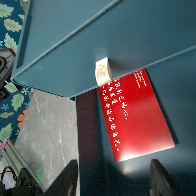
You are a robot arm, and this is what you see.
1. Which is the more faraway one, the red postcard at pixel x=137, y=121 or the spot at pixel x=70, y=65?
red postcard at pixel x=137, y=121
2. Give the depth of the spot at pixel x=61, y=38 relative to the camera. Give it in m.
0.099
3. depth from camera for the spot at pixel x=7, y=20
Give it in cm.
57.0
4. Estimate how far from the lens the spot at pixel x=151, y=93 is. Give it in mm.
191
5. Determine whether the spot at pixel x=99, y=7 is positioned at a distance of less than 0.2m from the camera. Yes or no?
yes
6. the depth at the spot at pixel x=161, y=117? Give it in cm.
17.7
